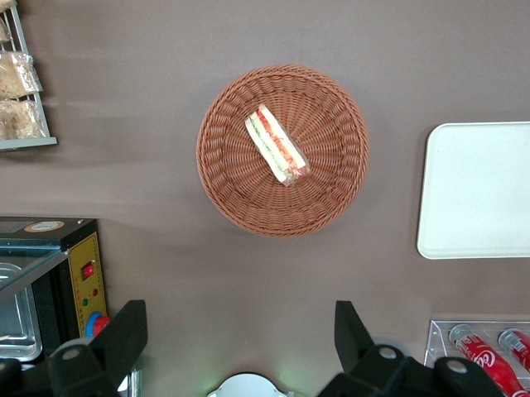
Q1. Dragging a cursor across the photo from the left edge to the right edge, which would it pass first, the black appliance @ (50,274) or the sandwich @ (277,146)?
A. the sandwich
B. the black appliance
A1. B

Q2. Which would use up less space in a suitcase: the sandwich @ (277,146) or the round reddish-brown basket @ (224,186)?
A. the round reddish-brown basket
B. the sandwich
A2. B

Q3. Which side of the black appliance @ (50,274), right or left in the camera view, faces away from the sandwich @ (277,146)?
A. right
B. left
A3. B

